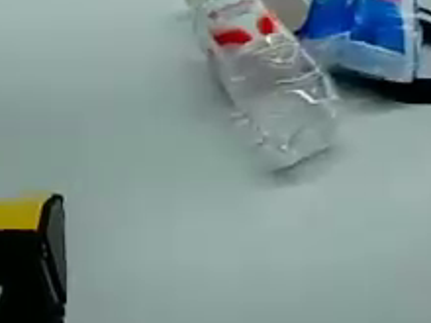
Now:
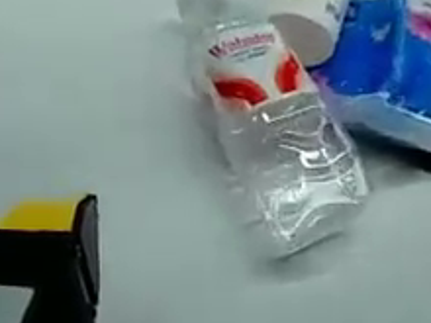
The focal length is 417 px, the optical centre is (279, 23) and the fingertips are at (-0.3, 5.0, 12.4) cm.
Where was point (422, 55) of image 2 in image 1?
[384, 11]
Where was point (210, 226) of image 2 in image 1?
[218, 151]
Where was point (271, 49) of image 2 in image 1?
[253, 9]
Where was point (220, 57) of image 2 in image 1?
[216, 19]
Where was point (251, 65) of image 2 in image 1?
[239, 20]
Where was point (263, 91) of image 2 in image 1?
[248, 35]
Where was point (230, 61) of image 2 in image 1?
[223, 20]
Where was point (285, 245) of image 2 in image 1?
[282, 160]
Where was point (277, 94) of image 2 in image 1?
[259, 36]
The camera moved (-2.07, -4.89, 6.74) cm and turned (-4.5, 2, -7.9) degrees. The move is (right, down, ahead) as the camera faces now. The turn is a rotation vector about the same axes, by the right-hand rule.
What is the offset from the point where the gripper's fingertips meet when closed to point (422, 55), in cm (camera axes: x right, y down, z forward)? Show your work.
In image 1: (384, 11)
Lens distortion: small
Corrected for the turn = (384, 11) rotated by (4.5, -2, 7.9) degrees = (372, -8)
Disparity in y = -8 - 55 = -63 px
Pixels from centre = -8 - 23 = -31 px
Depth = (focal length × move down - pixels from centre × move ahead) / disparity = (417 × (-4.89) - (-31) × 6.74) / (-63) = (-2039.13 - (-208.94)) / (-63) = -1830.19 / (-63) = 29.1 cm
Right of the camera ≈ 10.3 cm
Down from the camera ≈ 2.4 cm
Offset = (right, down, depth) - fingertips = (10.3, 2.4, 29.1) - (-0.3, 5.0, 12.4) = (10.6, -2.6, 16.7) cm
Between the fingers? no
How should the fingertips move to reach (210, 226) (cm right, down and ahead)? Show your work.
In image 1: (218, 151)
Lens distortion: too large to triangulate
Depth by eye ≈ 19.3 cm
Right of the camera ≈ -3.5 cm
Down from the camera ≈ 10.4 cm
Offset = (right, down, depth) - fingertips = (-3.5, 10.4, 19.3) - (-0.3, 5.0, 12.4) = (-3.2, 5.4, 6.9) cm
Between the fingers? no
